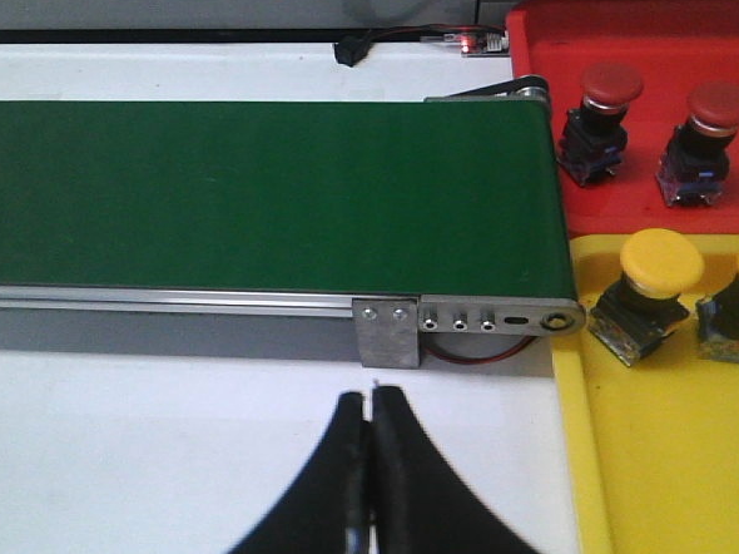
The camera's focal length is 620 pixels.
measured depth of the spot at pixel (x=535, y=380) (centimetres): 35.1
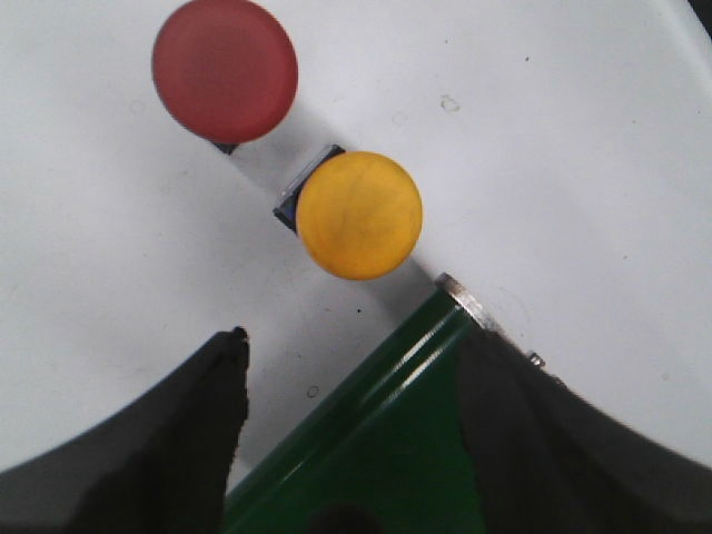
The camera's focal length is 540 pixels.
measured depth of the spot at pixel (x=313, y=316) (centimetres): 23.9
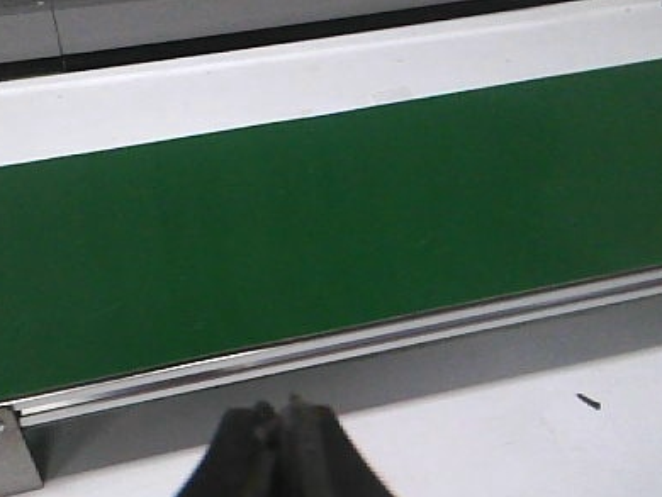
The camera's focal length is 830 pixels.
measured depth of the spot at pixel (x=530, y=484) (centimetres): 40.0
